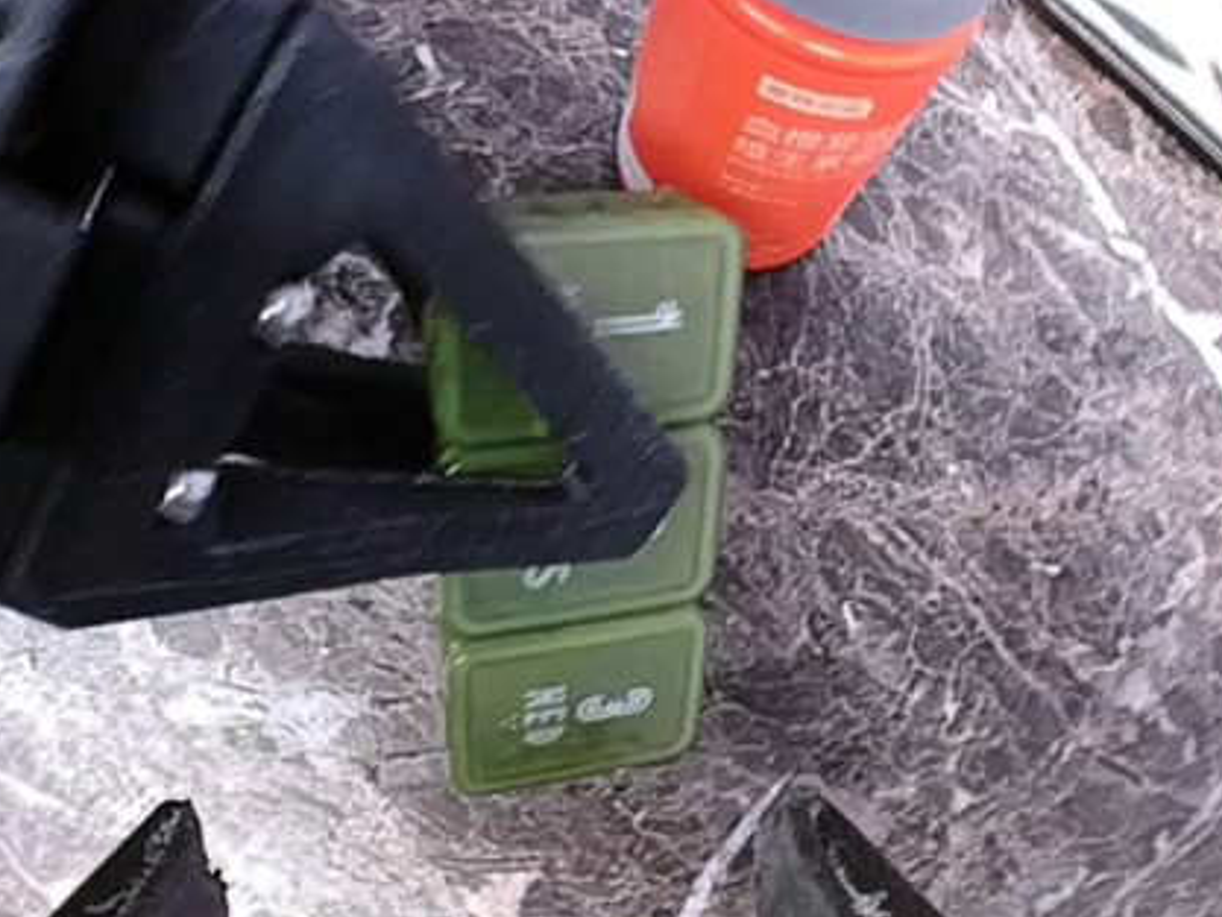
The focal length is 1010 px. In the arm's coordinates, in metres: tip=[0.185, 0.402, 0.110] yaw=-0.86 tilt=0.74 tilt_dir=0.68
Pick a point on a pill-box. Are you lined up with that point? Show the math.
Pill-box: at (546, 707)
Where the gripper would land if it went straight down: (482, 786)
Error right in the picture ≈ 0.010 m
Error up in the picture ≈ 0.013 m
Picture right, in the arm's axes = (cos(yaw), sin(yaw)) = (cos(-0.86), sin(-0.86)) = (0.652, -0.758)
Picture up, in the arm's axes = (-sin(yaw), cos(yaw)) = (0.758, 0.652)
Move = error right × picture right + error up × picture up = 0.010 × (0.652, -0.758) + 0.013 × (0.758, 0.652) = (0.016, 0.001) m
Goal = tip + move = (0.185, 0.402) + (0.016, 0.001) = (0.201, 0.403) m
Distance to move = √(0.016² + 0.001²) = 0.016 m
Lined up (within 0.02 m)? 0.016 < 0.02, so yes
